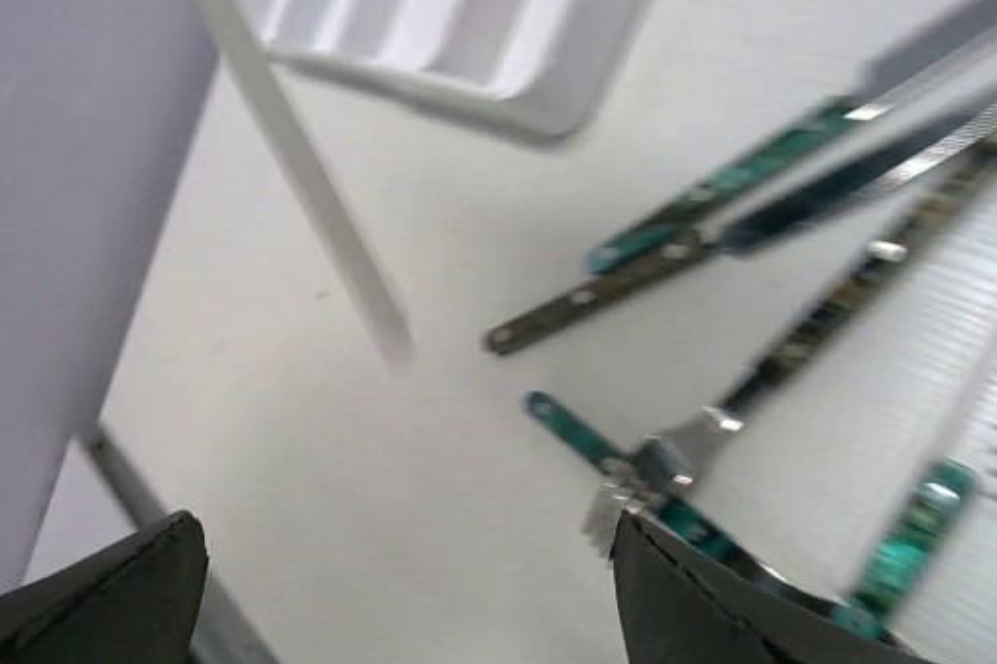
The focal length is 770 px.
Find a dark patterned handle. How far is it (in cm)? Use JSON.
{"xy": [673, 258], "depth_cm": 31.4}
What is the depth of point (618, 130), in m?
0.348
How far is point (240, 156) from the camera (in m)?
0.583
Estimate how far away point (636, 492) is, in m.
0.307
